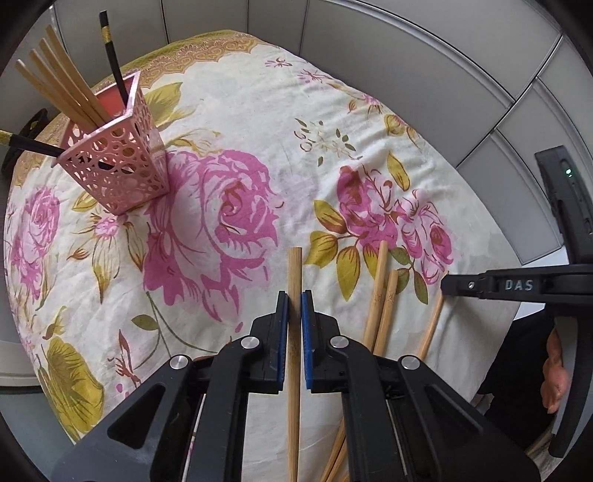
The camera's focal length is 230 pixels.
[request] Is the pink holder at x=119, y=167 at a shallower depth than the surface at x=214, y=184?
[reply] Yes
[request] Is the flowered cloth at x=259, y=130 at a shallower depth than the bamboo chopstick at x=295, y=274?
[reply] No
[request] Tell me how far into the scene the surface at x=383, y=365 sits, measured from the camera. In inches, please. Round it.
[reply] 3 in
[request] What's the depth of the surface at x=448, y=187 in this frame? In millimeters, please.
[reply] 228 mm
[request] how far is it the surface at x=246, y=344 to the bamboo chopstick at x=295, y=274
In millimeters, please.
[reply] 55 mm
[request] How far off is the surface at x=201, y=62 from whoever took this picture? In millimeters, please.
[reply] 275 mm
